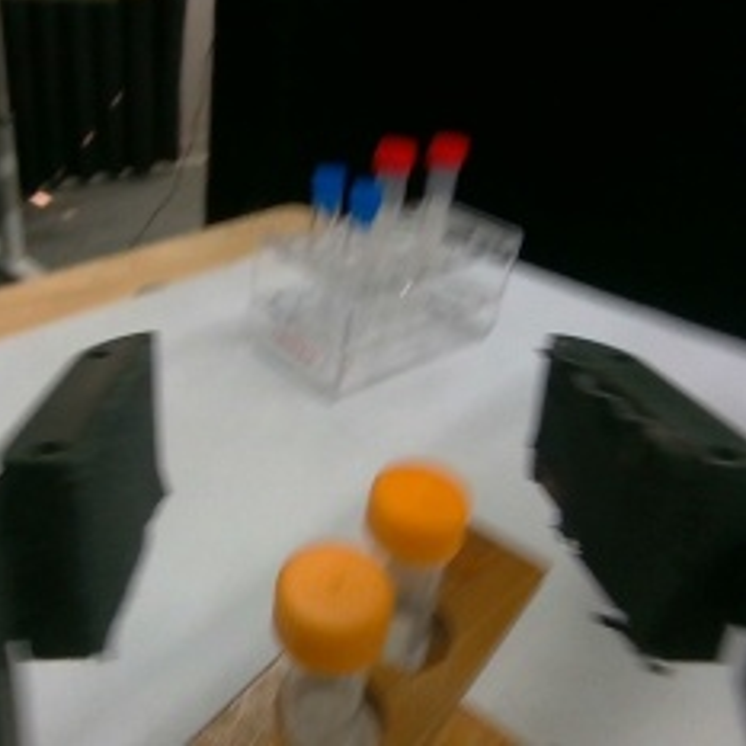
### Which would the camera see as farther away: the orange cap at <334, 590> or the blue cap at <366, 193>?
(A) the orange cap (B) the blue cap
(B)

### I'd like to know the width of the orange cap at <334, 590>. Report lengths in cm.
2.0 cm

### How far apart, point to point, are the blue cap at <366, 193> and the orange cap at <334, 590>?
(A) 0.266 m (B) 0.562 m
(A)

